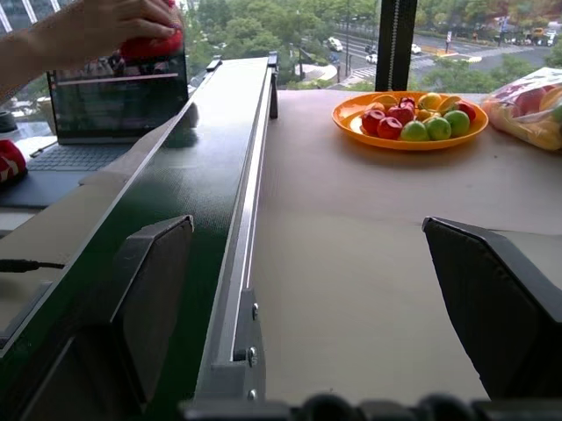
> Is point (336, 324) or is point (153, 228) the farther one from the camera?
Point (336, 324).
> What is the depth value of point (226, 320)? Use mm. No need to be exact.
134 millimetres.
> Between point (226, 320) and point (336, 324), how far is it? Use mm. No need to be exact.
95 millimetres.
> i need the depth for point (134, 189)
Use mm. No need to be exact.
224 millimetres.
